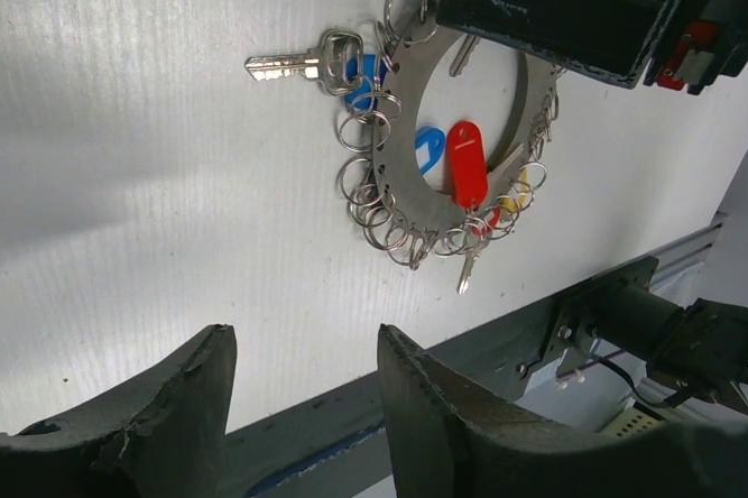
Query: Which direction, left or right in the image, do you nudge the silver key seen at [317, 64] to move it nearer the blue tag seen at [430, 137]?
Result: right
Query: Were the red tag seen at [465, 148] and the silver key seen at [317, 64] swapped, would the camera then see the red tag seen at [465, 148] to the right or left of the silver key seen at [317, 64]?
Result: left
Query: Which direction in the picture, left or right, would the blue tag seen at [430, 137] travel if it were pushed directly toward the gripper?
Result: left
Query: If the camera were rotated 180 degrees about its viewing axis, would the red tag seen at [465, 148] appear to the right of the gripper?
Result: no
